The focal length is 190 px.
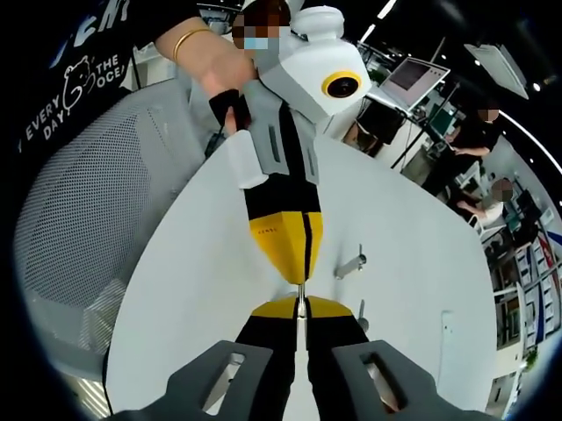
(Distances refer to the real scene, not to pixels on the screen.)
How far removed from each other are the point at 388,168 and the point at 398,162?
1.558 meters

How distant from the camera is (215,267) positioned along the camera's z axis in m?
0.214

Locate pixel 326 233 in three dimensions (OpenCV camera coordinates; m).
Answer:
(0.054, 0.031, 0.299)

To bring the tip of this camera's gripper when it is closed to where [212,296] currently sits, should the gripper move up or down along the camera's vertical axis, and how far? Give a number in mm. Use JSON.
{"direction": "down", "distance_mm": 36}

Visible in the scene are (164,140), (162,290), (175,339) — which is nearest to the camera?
(175,339)

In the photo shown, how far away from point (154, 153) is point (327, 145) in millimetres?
410

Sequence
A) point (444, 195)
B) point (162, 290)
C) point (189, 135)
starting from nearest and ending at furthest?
point (162, 290) → point (189, 135) → point (444, 195)

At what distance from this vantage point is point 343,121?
4.854ft

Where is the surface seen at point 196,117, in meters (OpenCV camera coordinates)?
(-0.189, -0.192, 0.292)

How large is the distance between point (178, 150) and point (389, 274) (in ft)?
1.422

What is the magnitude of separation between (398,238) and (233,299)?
13.38 inches

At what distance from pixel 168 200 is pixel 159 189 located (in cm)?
2.5

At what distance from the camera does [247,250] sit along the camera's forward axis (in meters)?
0.241

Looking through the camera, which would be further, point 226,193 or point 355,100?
point 226,193

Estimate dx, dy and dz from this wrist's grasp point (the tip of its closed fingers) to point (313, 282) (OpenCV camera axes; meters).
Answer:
(0.025, 0.032, 0.118)

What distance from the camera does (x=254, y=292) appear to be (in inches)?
8.34

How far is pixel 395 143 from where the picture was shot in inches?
67.68

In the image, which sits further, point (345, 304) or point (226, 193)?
point (226, 193)

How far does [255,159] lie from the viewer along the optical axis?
0.083m

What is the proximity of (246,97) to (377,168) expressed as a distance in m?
0.491

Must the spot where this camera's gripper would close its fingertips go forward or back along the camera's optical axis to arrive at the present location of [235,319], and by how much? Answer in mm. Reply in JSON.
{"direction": "forward", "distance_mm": 59}

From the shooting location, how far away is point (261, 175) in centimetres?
8.5

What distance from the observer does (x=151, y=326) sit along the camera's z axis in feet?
0.457

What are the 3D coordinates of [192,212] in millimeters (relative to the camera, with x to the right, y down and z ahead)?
(-146, -3, 244)

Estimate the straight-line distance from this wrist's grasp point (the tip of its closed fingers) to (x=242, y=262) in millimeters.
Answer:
125

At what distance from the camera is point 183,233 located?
22.2 centimetres
